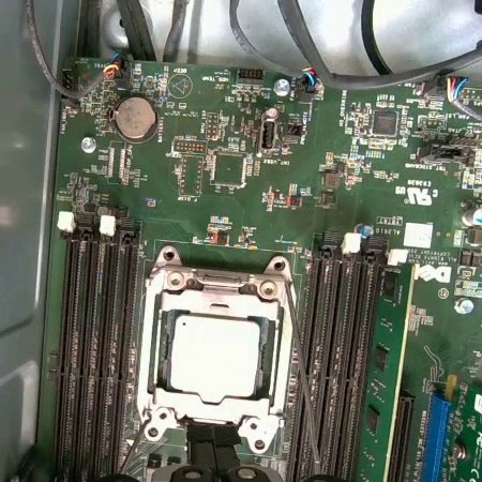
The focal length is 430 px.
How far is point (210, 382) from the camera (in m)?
0.21
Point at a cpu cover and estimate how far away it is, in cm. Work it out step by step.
Pixel: (155, 355)
Edges: (140, 343), (291, 357)
Span in the image = sqrt((291 - 140)^2 + (357 - 343)^2) = 152 px
Physical span: about 7.7 cm
Depth = focal length * physical span / span in the image = 430 * 7.7 / 152 = 21.8 cm
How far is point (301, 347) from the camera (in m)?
0.21
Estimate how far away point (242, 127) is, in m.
0.21
